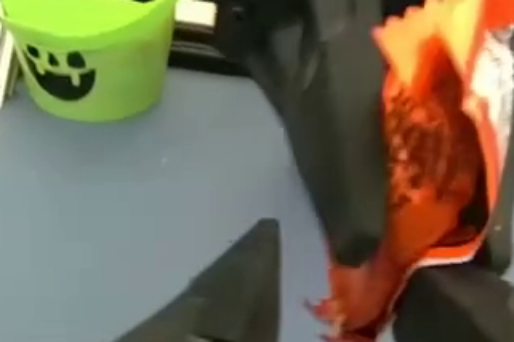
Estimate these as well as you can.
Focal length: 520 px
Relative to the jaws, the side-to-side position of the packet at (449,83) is 1.7 cm right.
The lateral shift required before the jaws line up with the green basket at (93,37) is 14.4 cm left.
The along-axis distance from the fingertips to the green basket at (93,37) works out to 26.6 cm.
